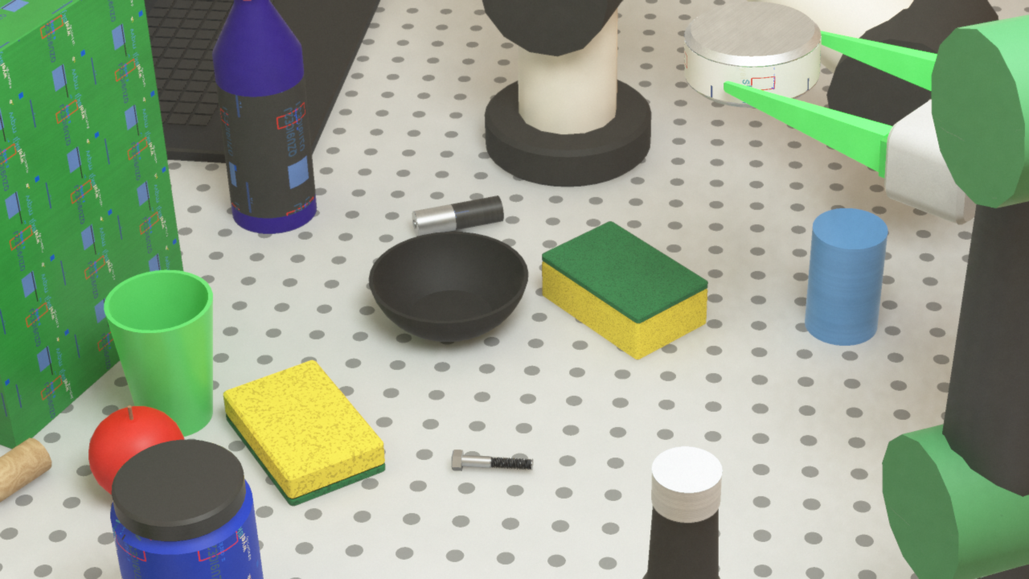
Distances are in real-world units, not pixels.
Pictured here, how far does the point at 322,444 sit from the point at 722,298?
1.122 ft

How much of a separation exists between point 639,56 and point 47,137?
65.8cm

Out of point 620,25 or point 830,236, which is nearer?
point 830,236

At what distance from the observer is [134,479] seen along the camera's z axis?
1.094 meters

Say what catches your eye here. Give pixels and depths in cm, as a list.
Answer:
- bolt (487, 461): 128.1 cm
- can (752, 51): 117.7 cm

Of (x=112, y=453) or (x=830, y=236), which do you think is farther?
(x=830, y=236)

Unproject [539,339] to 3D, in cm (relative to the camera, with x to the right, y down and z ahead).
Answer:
(1.8, 3.7, 140.4)

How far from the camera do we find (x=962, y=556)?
3.238 feet

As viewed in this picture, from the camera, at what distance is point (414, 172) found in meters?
1.596

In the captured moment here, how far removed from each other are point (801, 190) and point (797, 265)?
108 mm

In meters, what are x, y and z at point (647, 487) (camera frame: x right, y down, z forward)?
(0.088, 0.131, 1.269)

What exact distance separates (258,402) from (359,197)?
0.301 m

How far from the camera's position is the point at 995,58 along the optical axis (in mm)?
850

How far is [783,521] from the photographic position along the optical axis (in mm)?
1240

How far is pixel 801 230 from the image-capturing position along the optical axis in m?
1.514

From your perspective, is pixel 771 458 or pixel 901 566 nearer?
pixel 901 566

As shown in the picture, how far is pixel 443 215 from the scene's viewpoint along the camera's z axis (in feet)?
4.948

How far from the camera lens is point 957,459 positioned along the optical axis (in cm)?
99.2
